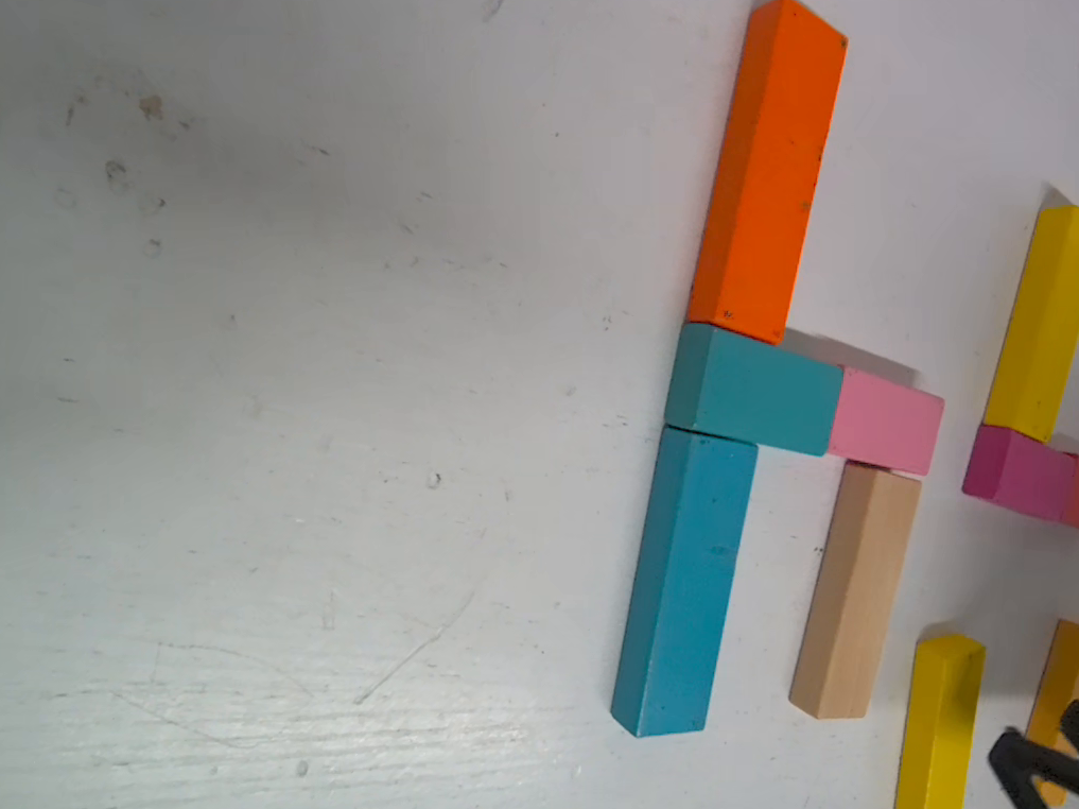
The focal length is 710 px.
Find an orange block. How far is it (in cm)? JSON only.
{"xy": [784, 99], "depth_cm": 20.8}
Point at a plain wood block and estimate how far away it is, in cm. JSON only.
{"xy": [875, 497], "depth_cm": 25.9}
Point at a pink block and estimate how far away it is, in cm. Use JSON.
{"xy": [890, 417], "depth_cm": 25.5}
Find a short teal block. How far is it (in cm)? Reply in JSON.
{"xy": [748, 391], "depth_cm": 21.9}
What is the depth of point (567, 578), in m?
0.212
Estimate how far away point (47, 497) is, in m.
0.146
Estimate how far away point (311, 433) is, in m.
0.169
